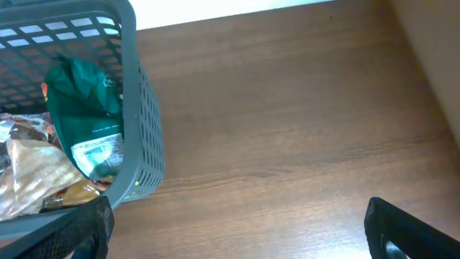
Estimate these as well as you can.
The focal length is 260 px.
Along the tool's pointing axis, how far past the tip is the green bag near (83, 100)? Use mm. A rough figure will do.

238 millimetres more.

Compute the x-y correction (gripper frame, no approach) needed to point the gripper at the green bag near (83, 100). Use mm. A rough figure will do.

Move 207 millimetres left and 49 millimetres down.

